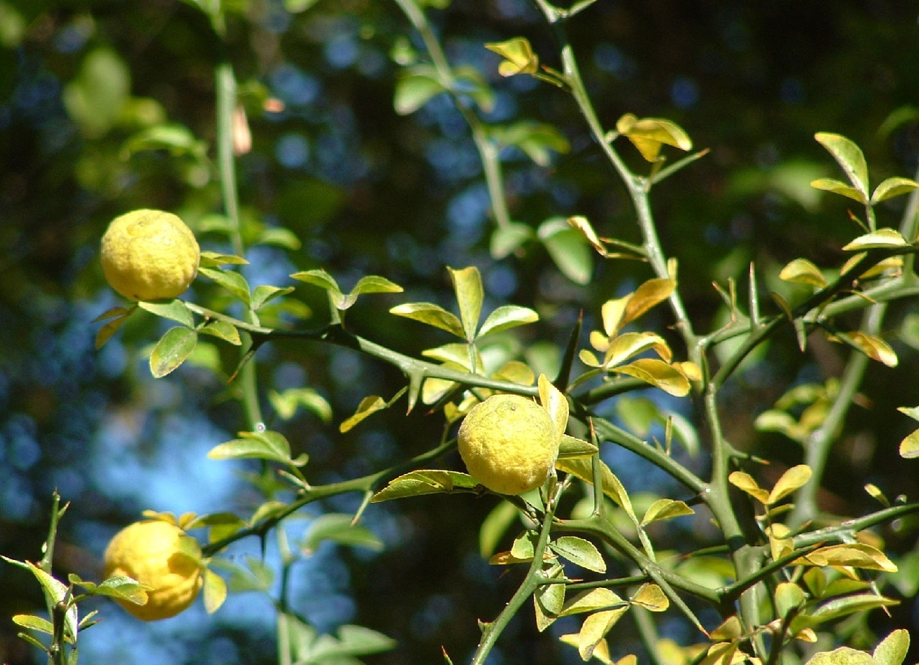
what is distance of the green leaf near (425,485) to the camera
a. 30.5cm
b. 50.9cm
b.
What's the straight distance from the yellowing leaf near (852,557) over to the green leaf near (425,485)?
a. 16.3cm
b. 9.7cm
a.
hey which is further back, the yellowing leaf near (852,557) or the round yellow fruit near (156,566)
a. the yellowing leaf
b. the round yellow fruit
b.
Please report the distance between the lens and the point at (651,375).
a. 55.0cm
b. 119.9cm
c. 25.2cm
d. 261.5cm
a.
